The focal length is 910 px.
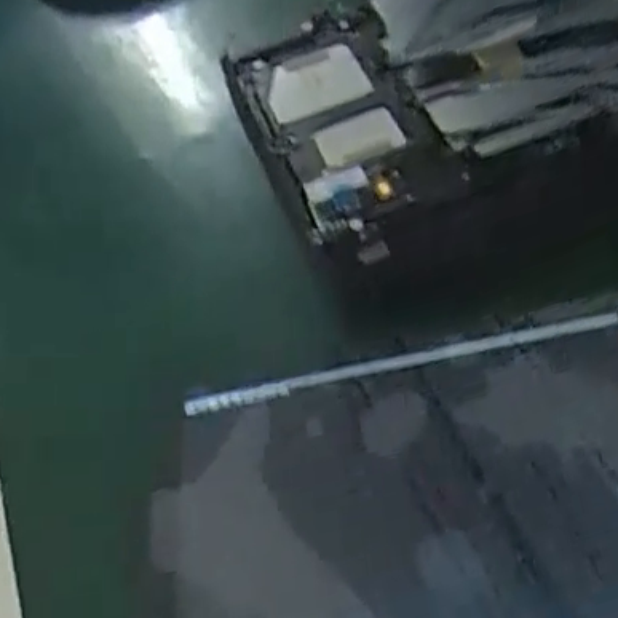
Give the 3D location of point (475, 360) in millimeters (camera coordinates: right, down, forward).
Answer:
(50, 15, 270)

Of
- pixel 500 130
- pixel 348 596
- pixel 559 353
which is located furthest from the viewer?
pixel 500 130

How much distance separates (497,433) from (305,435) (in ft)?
0.184

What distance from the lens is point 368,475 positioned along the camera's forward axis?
0.828 ft

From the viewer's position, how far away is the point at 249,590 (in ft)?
0.775

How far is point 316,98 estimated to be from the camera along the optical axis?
0.379 m

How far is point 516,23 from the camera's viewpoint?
382 mm

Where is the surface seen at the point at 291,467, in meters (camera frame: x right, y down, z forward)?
(-0.005, 0.045, 0.258)

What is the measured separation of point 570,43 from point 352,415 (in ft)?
0.637

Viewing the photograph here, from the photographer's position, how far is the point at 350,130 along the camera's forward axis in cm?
36.2

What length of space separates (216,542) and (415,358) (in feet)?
0.261

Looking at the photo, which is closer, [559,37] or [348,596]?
[348,596]

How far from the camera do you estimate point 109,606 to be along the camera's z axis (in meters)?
0.250

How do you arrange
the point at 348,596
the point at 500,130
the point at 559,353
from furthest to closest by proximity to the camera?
the point at 500,130
the point at 559,353
the point at 348,596

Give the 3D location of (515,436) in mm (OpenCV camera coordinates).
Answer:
(57, 35, 247)

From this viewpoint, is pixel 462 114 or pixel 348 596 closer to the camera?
pixel 348 596

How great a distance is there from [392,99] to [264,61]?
0.068 metres

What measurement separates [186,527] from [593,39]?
9.88 inches

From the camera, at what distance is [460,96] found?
14.18 inches

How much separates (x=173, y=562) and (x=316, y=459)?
4.8cm

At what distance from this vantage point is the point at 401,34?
15.65 inches

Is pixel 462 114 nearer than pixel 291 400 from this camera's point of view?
No

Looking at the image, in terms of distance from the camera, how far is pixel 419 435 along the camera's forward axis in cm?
25.5
